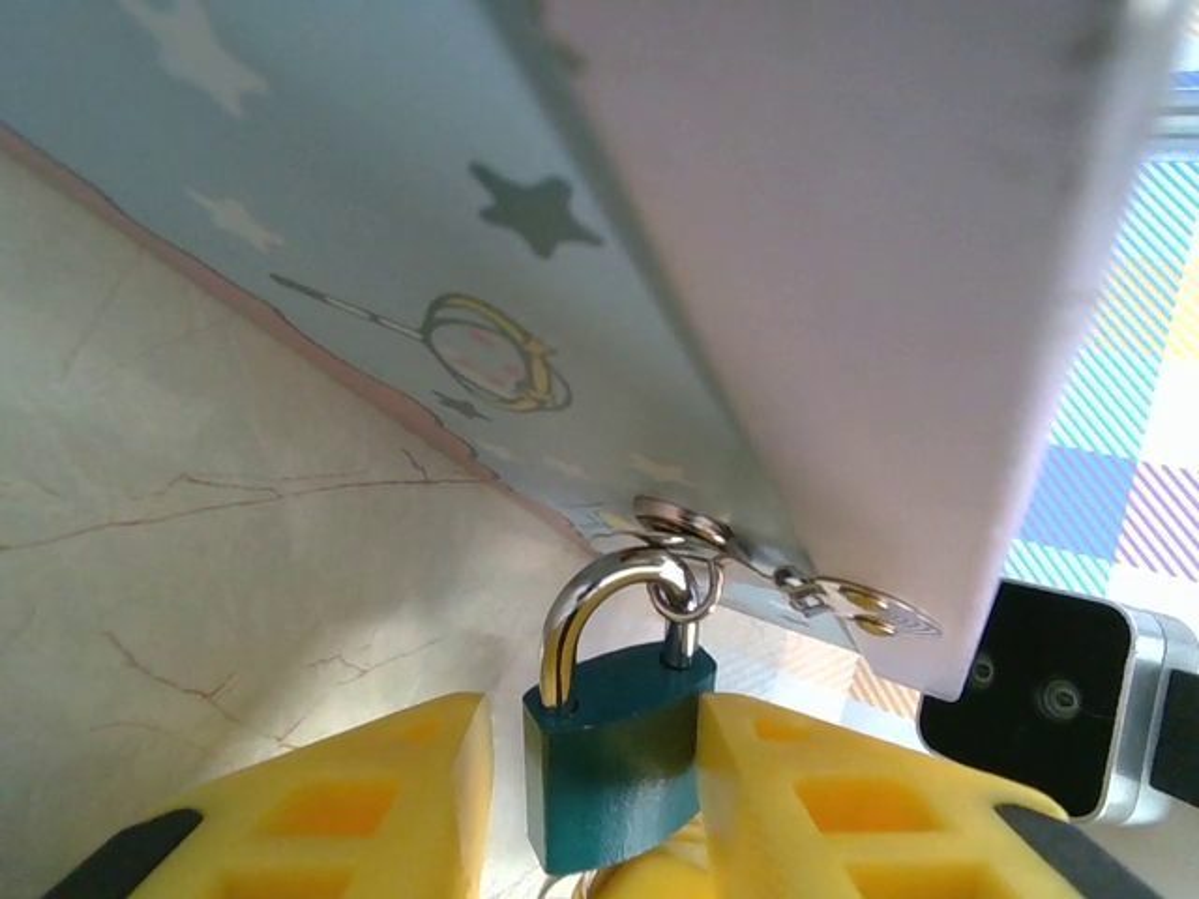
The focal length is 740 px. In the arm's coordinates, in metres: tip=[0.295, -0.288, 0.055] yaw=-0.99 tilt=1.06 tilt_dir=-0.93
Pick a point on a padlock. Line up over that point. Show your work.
Padlock: pixel (609, 778)
Spot straight below the gripper: (595, 730)
Gap right in the image ~ -0.002 m
Gap up in the image ~ -0.003 m
Image right, in the arm's axes = (cos(yaw), sin(yaw)) = (cos(-0.99), sin(-0.99)) = (0.549, -0.836)
Image up, in the arm's axes = (-sin(yaw), cos(yaw)) = (0.836, 0.549)
Move = gap right * image right + gap up * image up = -0.002 * (0.549, -0.836) + (-0.003) * (0.836, 0.549) = (-0.004, 0.000) m
Target = tip + move = (0.295, -0.288) + (-0.004, 0.000) = (0.291, -0.288) m
Length of the move = sqrt((-0.004)**2 + 0.000**2) = 0.004 m
Lined up already (within 0.02 m)? 0.004 < 0.02, so yes
